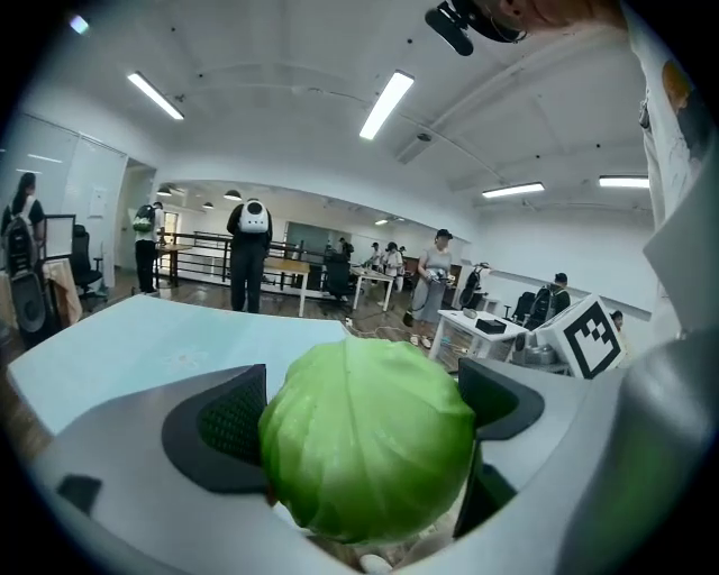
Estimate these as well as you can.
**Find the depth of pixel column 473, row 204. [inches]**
160.7 in.

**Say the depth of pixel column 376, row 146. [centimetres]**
308.3 cm.

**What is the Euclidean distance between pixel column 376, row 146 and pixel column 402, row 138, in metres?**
0.611 m.

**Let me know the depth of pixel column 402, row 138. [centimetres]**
272.4 cm.

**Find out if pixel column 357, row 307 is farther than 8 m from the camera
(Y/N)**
N.

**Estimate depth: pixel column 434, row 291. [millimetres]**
2246 mm.

